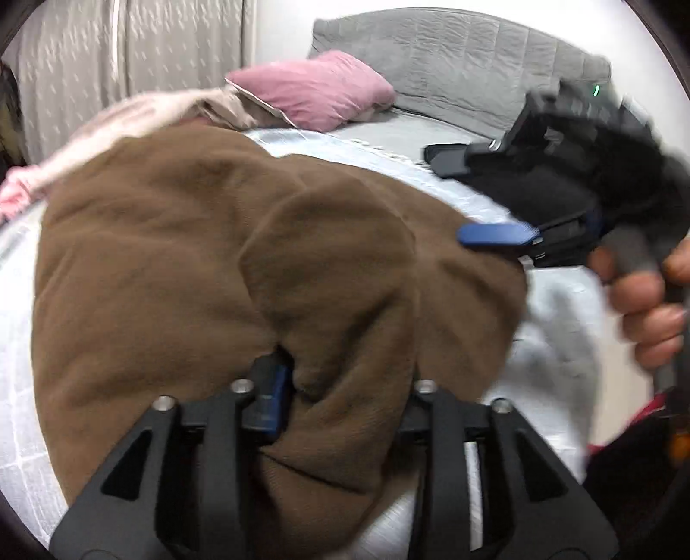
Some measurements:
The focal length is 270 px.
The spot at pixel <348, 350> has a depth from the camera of 8.1 cm.
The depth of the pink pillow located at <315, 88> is 68.6 cm.
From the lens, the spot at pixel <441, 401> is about 7.0 cm away.
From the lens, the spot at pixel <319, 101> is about 68.5 cm away.
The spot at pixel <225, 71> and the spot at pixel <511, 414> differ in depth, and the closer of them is the spot at pixel <511, 414>.
